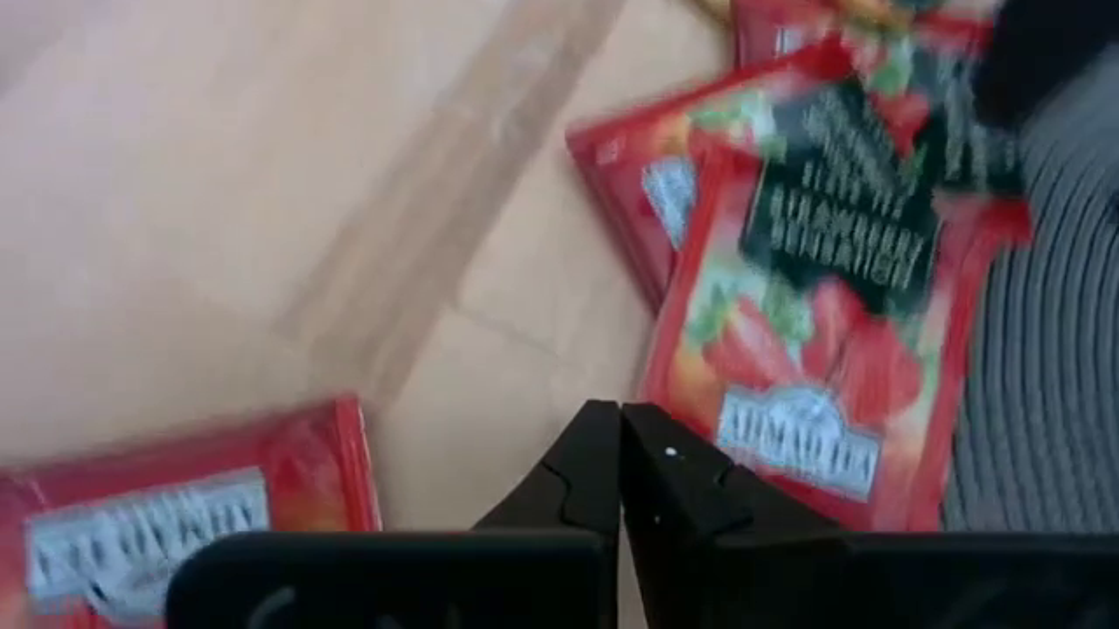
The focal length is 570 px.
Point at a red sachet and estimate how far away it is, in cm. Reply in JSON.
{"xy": [810, 355], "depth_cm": 11.2}
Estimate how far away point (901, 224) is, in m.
0.123
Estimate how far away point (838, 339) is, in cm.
11.3
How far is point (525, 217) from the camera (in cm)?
12.2
